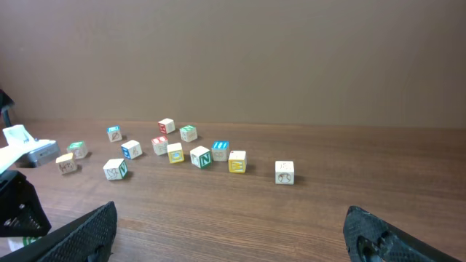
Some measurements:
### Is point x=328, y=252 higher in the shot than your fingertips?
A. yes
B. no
B

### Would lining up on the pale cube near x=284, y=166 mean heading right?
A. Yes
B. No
A

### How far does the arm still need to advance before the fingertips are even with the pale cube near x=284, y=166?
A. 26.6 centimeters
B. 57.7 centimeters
A

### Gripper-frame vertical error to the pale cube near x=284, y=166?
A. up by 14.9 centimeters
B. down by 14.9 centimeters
B

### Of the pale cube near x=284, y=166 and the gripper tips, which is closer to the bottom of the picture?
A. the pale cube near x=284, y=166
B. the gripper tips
B

